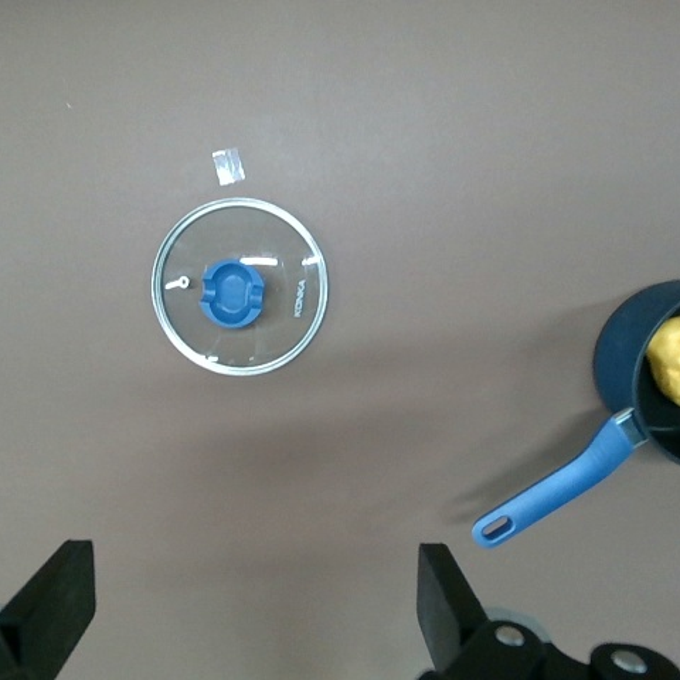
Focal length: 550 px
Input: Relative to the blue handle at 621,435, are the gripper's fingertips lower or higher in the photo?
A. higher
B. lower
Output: B.
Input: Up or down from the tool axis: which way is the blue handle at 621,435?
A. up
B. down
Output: B.
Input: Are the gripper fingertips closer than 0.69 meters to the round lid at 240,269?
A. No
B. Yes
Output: B.
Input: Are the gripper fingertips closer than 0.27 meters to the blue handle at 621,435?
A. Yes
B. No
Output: B.
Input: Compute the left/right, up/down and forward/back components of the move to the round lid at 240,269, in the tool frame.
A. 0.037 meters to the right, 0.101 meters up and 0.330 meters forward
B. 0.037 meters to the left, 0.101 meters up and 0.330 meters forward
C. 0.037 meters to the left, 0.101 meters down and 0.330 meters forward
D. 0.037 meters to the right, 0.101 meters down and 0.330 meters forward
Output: B.
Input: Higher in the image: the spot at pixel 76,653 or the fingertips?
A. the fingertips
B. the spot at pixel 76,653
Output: A.
